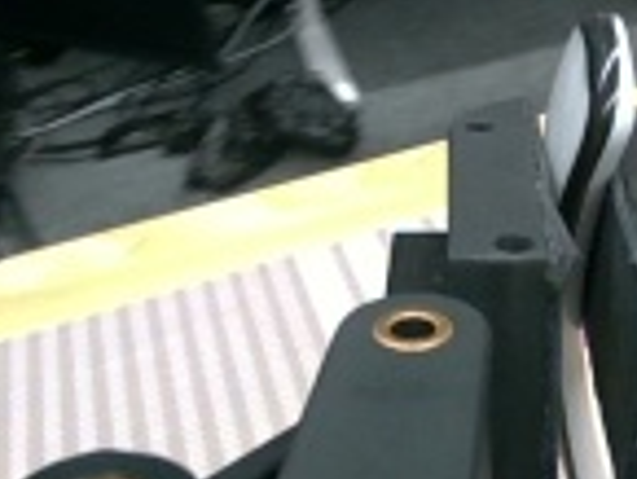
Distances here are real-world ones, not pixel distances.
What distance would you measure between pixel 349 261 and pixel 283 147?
136.5 cm

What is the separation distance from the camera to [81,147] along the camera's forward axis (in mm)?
1919

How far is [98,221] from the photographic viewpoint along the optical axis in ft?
5.63

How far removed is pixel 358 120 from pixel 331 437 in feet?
5.79

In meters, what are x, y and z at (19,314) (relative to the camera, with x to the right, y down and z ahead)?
(-0.132, 0.033, 0.463)

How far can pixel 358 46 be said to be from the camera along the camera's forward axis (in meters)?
2.06

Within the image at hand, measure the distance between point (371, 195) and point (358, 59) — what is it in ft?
5.15

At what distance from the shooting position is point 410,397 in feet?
0.22

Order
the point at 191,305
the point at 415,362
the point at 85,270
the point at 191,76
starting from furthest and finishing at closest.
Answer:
the point at 191,76, the point at 85,270, the point at 191,305, the point at 415,362

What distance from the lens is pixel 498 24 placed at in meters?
2.05

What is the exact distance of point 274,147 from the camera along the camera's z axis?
1797 millimetres

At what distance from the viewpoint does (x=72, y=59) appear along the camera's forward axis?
7.314 feet

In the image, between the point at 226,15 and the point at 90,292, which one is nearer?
the point at 90,292

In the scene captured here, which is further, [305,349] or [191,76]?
[191,76]

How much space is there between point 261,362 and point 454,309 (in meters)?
0.34

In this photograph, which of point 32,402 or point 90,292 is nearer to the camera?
point 32,402

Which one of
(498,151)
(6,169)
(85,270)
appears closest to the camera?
(498,151)

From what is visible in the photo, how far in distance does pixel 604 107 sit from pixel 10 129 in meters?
1.97

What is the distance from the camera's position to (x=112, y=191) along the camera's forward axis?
1.79 m

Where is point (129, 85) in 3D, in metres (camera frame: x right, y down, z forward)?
(-0.389, -0.328, 2.095)

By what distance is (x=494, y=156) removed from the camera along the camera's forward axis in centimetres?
9.8

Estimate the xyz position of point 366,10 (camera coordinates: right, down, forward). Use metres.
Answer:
(0.116, -0.532, 2.205)
